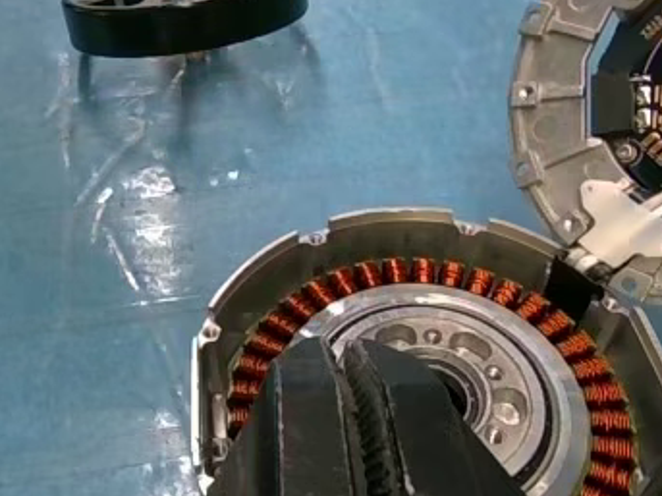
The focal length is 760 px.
depth of the spoked rotor at (x=240, y=8):
22.9 centimeters.
distance between the spoked rotor at (x=240, y=8) and the spot at (x=431, y=192):
7.9 centimeters.
the motor housing at (x=253, y=294) depth:
15.9 centimeters.
measured depth of the spot at (x=174, y=213):
21.9 centimeters.
lens-to-spot at (x=280, y=408) distance:
7.7 centimeters.
estimated depth of the spot at (x=649, y=253):
15.6 centimeters.
the motor housing at (x=253, y=294) to the spot at (x=280, y=408) dist:
8.3 centimeters.
the spot at (x=466, y=91) to the spot at (x=649, y=253) dist:
12.5 centimeters.
